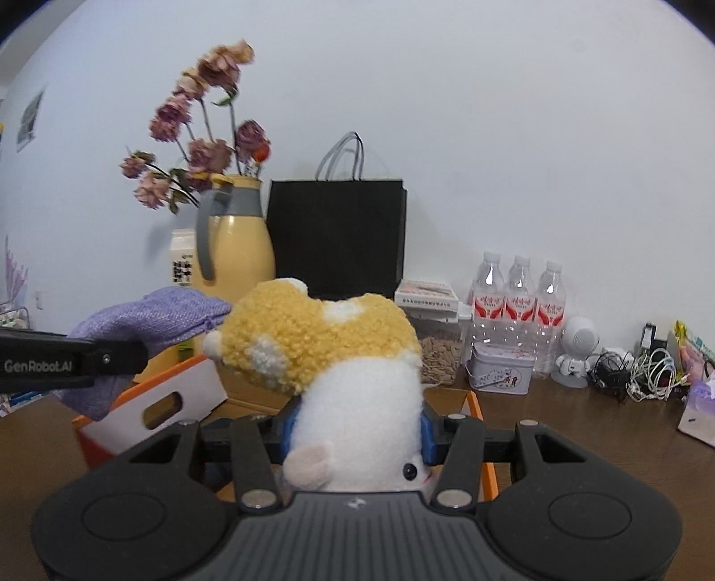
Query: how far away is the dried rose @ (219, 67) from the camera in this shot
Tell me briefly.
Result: 33.2 cm.
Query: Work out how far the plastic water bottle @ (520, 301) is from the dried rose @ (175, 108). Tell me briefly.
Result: They're about 69.7 cm apart.
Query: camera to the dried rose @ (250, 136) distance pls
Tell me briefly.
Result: I'd estimate 46.6 cm.
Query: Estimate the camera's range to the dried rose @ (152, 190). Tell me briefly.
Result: Looks like 48.4 cm.
